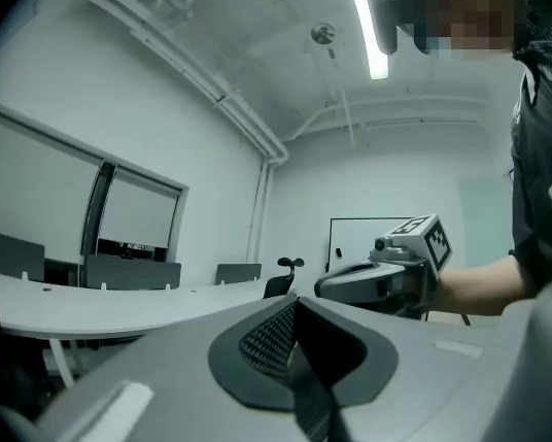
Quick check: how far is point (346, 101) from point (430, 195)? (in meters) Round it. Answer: 1.7 meters
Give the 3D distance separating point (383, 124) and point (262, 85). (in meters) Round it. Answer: 2.0 meters
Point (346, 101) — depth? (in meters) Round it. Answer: 1.5 meters
